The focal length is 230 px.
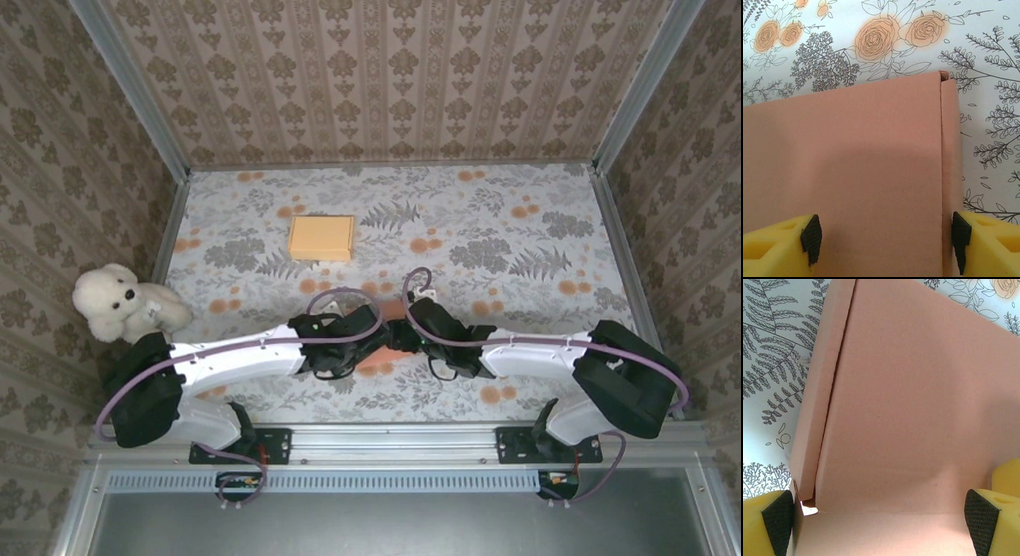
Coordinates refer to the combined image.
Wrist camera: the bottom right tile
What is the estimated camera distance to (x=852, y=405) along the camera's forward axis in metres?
0.090

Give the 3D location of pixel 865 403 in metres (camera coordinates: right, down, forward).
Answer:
(-0.007, -0.006, 0.092)

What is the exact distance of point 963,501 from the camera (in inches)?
4.51

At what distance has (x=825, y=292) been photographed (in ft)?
0.420

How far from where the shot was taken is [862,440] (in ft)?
0.302

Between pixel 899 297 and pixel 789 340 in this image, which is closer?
pixel 899 297

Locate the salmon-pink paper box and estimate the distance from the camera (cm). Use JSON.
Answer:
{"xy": [931, 423], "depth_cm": 10.6}

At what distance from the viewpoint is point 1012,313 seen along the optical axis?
7.29 inches

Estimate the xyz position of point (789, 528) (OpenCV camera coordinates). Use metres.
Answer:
(-0.037, 0.044, 0.088)

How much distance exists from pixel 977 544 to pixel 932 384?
68 millimetres

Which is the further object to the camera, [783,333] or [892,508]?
[783,333]

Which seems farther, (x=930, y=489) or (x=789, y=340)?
(x=789, y=340)

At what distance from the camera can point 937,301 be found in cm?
10.5

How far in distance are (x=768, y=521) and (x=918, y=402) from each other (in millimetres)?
74

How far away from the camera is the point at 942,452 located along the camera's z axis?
108 mm

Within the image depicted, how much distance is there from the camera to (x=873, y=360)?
0.304 feet

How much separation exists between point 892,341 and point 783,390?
0.071 metres
